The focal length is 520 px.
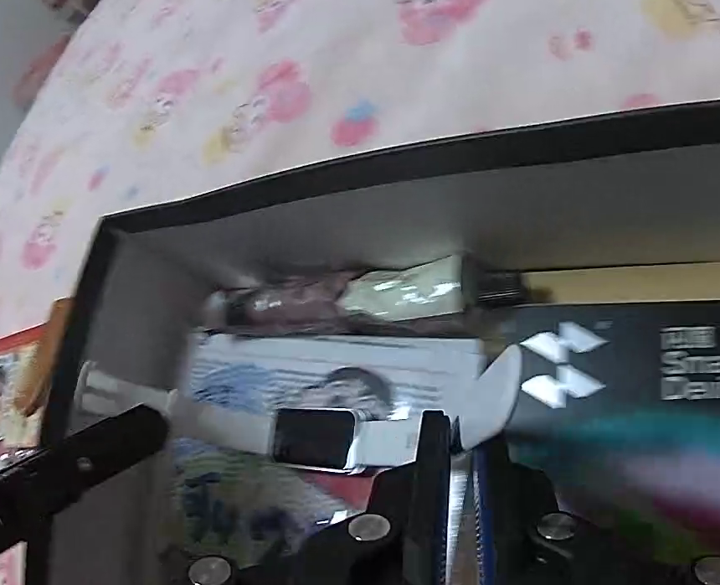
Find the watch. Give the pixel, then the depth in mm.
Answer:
(316, 437), 163 mm

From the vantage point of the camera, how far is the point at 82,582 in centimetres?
20.1

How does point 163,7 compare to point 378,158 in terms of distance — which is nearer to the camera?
point 378,158

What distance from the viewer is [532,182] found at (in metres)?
0.137

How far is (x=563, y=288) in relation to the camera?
0.179 metres

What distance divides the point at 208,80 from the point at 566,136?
40.9 cm

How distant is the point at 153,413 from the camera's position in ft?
0.584

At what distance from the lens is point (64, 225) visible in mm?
525

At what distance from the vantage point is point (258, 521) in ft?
0.649

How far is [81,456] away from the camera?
0.148 meters

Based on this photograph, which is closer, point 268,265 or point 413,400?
point 413,400

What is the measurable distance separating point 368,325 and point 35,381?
1.284 feet

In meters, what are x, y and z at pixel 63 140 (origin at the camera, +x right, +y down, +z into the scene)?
(-0.461, -0.222, 0.667)

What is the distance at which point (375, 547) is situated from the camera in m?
0.075

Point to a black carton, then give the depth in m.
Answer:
(701, 380), 0.126 m

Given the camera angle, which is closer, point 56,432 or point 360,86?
point 56,432

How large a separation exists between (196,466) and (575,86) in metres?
0.260

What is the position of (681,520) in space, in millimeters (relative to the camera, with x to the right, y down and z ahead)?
(88, 66, 115)

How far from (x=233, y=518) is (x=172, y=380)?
8.9 centimetres
